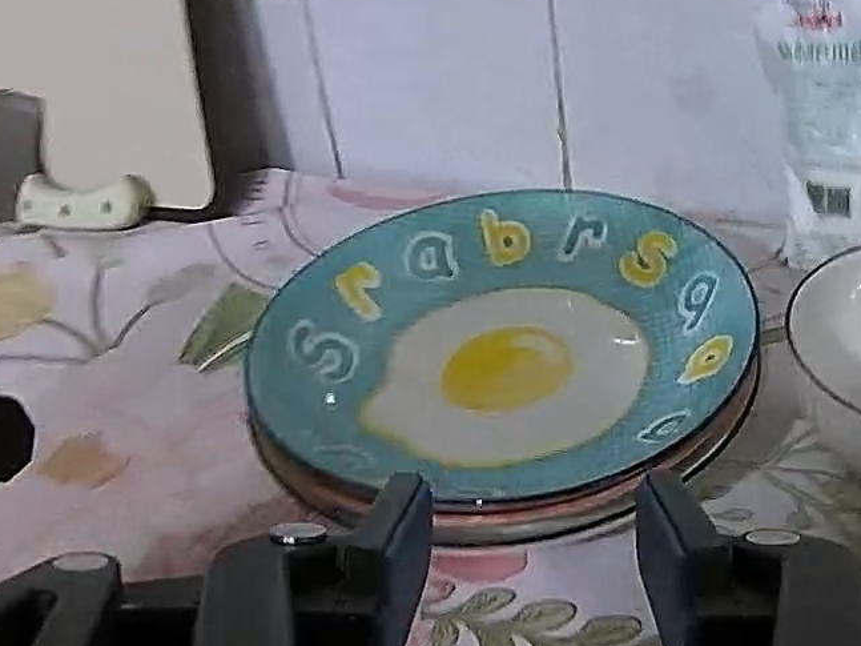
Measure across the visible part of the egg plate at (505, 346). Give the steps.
True size ~ 19.7 cm
Opposite edges: (245, 379), (758, 317)
Apparent size = sqrt((758 - 245)**2 + (379 - 317)**2) = 517 px
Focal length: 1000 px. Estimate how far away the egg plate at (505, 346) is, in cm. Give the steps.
Distance from the camera = focal length * true size / apparent size = 1000 * 19.7 / 517 = 38.1 cm
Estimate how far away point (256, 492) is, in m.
0.384
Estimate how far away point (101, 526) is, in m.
0.375
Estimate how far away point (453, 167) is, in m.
0.576
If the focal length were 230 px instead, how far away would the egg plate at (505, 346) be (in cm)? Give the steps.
Distance from the camera = focal length * true size / apparent size = 230 * 19.7 / 517 = 8.8 cm
